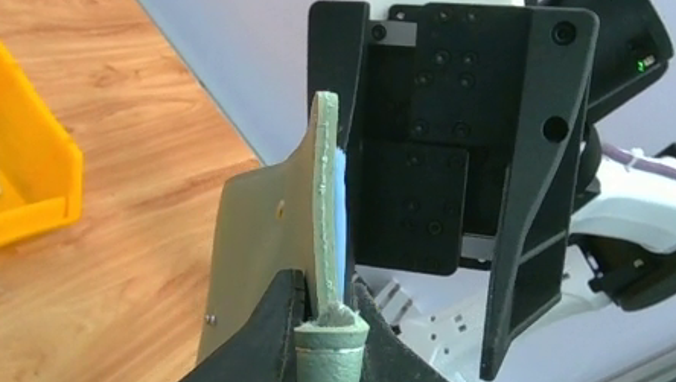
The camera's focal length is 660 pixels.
The point at [329, 274] vs the point at [366, 99], which is nearer the lens?
The point at [329, 274]
Estimate how far from the lens the point at [550, 133] is.
21 cm
Distance of the point at [213, 85] from the lens?
103 cm
Work out how far the point at [213, 85] is from the point at [373, 142].
83 cm
distance from camera to the point at [320, 201]?
14 cm
What distance is the point at [373, 142] from the camera at?
24 cm
how far away is the point at [149, 130] from the camera in this shot
81 cm
Tell me how far it is between the point at [366, 99] and the point at [149, 130].
62 cm
